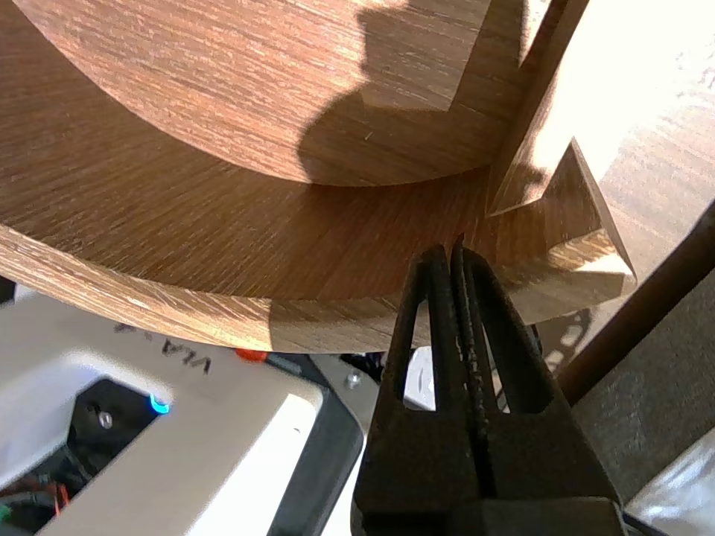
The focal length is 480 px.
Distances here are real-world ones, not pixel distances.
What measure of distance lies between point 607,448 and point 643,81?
45.4 centimetres

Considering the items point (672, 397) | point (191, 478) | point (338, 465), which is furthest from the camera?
point (672, 397)

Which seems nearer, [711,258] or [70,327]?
[70,327]

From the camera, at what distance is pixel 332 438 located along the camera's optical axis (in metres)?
0.307

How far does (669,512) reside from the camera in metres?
0.438

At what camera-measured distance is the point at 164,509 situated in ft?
0.677

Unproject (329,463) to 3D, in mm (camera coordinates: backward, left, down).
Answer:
(-309, 18, 126)

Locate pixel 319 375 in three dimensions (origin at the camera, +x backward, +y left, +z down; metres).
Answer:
(-0.319, 0.024, 0.071)

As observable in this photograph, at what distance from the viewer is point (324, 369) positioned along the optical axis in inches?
12.70

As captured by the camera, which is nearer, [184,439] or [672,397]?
[184,439]

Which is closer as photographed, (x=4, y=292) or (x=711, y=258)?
(x=4, y=292)

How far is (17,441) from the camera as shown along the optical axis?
28.7 centimetres

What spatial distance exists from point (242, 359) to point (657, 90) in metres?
0.566

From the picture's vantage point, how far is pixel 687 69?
532 mm

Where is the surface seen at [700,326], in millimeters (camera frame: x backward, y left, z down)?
(-523, -397, 68)

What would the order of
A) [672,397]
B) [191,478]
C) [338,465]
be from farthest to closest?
1. [672,397]
2. [338,465]
3. [191,478]

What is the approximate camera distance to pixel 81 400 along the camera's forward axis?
1.125 feet

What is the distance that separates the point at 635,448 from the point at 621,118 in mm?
406

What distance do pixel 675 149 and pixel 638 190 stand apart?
68mm

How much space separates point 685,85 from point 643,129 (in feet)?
0.233

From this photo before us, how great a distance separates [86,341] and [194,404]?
0.240ft

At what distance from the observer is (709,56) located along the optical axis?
0.519 meters

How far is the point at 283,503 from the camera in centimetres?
33.5
